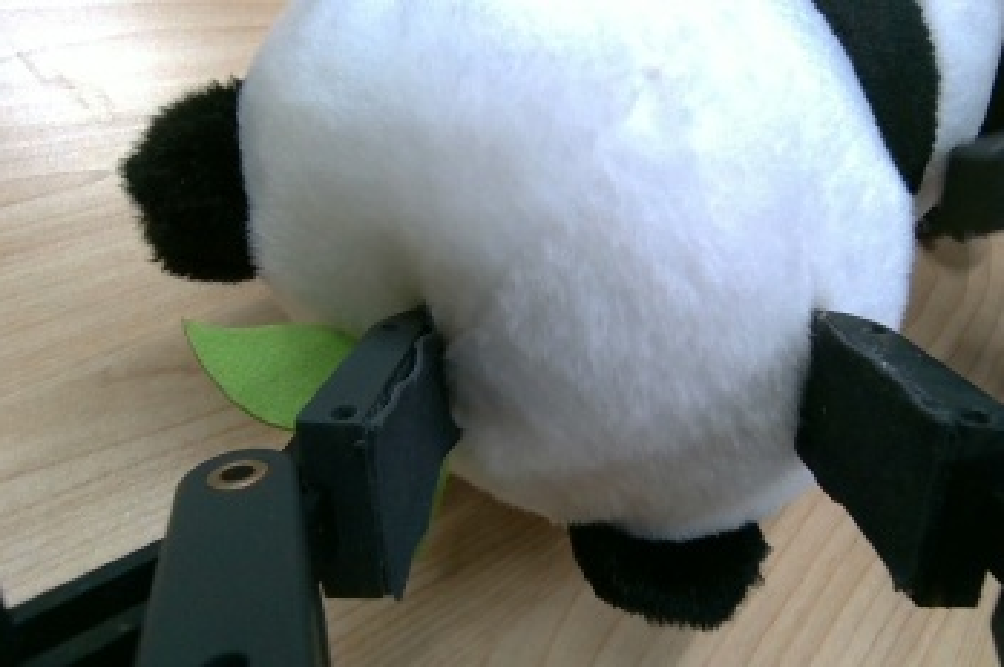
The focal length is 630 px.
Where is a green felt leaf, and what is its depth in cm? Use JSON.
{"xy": [260, 369], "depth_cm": 12.8}
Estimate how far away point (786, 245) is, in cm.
9.2
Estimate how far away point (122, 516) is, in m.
0.12
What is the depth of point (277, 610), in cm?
5.0
